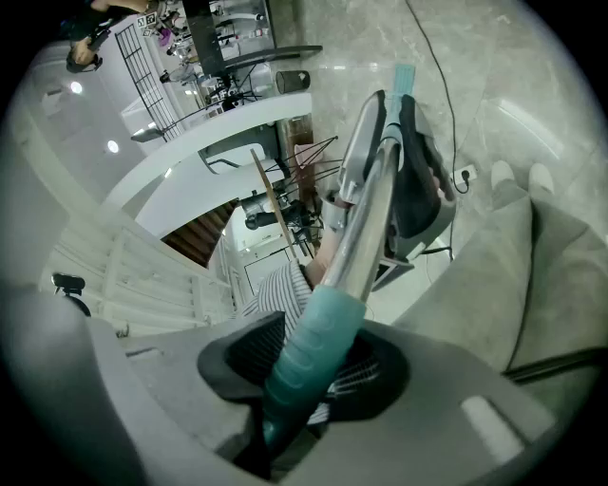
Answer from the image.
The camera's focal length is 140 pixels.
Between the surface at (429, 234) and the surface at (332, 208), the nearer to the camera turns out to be the surface at (429, 234).
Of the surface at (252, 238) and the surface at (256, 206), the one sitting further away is the surface at (252, 238).
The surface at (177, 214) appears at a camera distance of 1.67 m.
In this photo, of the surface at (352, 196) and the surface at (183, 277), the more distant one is the surface at (183, 277).
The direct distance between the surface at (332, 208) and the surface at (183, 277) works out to 3.34 m.
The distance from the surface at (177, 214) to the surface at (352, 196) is 2.49 m.
